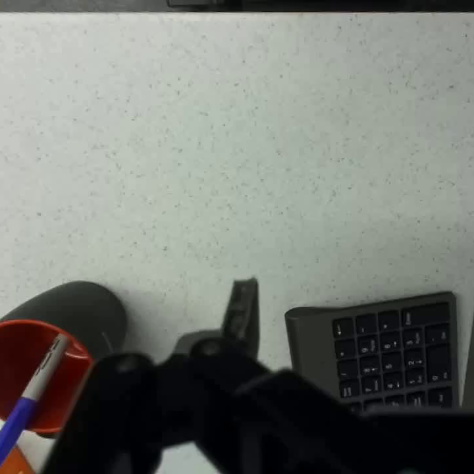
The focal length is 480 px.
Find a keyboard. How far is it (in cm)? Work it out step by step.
Pixel: (374, 351)
Edge pixels: (292, 365), (456, 349)
Apparent size = sqrt((456 - 292)^2 + (365 - 349)^2) = 165 px
True size ≈ 13.7 cm
Distance from the camera = focal length * true size / apparent size = 480 * 13.7 / 165 = 39.9 cm
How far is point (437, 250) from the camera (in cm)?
38.3
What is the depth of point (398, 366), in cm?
39.8
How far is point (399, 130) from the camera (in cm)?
35.5
